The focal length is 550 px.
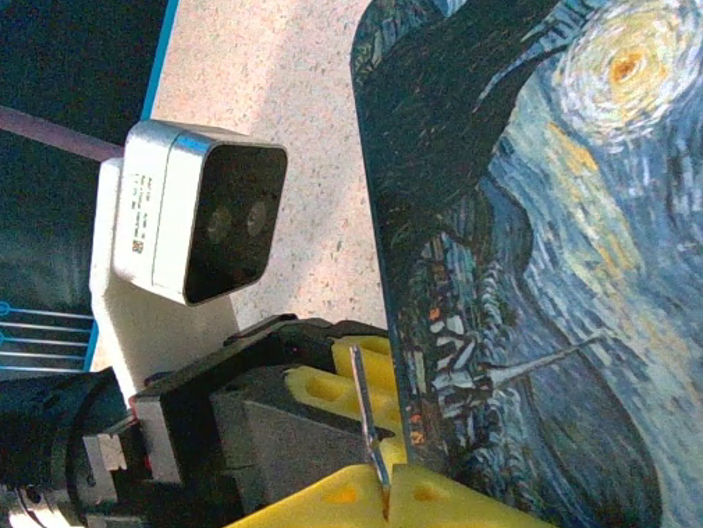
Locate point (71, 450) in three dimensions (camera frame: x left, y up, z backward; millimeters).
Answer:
(85, -57, -166)

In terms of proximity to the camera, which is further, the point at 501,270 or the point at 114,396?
the point at 114,396

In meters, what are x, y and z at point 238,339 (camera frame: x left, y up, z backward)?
(0.036, -0.024, -0.178)

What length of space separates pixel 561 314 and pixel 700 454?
27 millimetres

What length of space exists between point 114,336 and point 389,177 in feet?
0.290

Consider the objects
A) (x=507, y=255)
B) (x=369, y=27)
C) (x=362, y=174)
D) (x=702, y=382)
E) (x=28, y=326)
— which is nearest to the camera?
(x=702, y=382)

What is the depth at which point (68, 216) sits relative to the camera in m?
0.641

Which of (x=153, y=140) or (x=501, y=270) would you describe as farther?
(x=153, y=140)

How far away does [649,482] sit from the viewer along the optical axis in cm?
6.8

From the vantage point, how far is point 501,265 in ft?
0.302

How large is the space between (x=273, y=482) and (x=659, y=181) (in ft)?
0.344

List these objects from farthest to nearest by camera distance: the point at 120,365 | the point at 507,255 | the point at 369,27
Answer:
1. the point at 120,365
2. the point at 369,27
3. the point at 507,255

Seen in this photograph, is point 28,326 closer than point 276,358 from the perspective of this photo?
No

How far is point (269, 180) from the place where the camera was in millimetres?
160

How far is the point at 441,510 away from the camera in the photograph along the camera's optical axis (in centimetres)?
7.2

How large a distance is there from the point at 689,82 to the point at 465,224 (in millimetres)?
41

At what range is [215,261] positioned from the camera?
0.147m

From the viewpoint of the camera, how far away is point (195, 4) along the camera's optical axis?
51.1 cm

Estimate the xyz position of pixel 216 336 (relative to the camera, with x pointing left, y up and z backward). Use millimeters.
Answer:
(44, -24, -180)

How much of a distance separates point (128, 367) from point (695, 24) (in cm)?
14.9

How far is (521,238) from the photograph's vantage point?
89 mm

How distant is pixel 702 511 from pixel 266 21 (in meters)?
0.385

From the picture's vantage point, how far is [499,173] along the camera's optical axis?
0.311 feet
